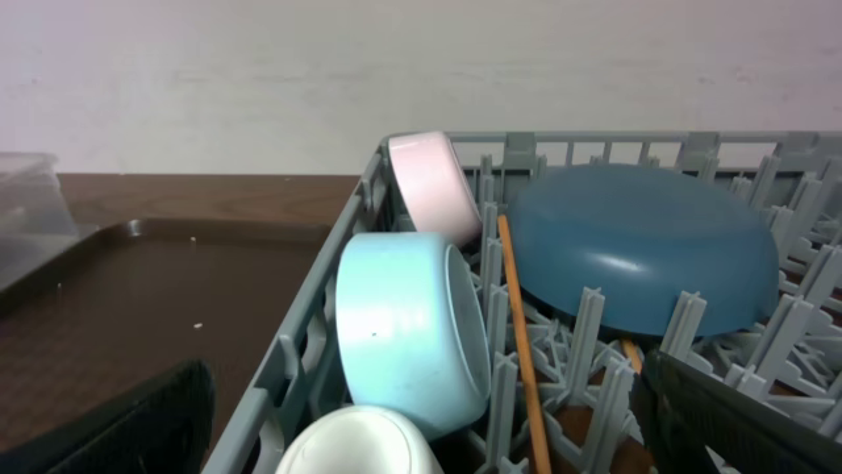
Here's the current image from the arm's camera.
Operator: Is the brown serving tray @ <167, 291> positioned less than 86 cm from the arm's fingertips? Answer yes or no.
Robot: Yes.
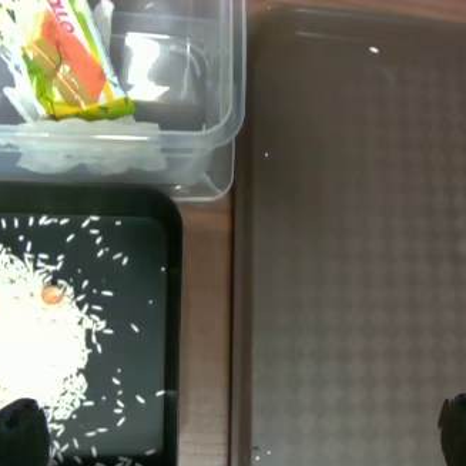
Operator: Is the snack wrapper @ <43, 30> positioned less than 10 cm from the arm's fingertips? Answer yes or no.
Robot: No.
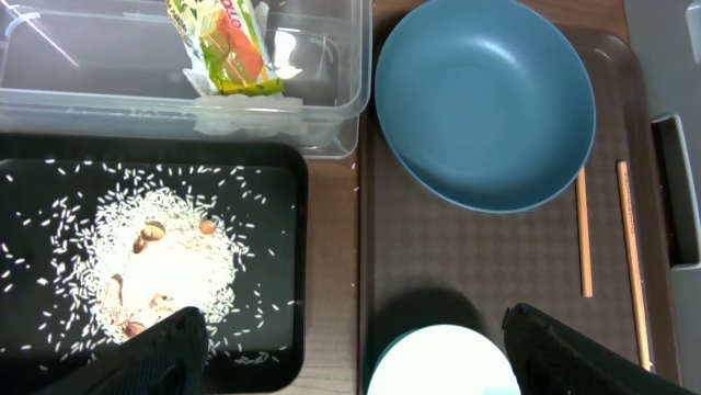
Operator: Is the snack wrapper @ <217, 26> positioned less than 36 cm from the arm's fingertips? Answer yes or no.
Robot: Yes.
